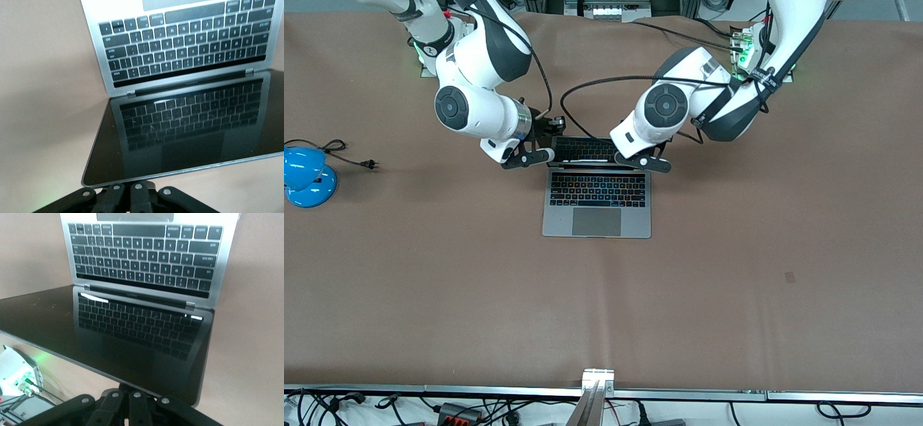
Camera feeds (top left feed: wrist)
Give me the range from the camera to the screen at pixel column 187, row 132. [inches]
It's 6.9 in away.
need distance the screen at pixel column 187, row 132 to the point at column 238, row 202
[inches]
Straight line: 19.5 in.
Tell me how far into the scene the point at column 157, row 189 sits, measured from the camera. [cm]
Close to 44.7 cm.
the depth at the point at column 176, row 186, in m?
The camera is 0.451 m from the point at column 176, row 186.
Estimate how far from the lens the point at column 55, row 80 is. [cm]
Its depth is about 29.1 cm.
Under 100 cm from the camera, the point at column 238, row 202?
Yes.
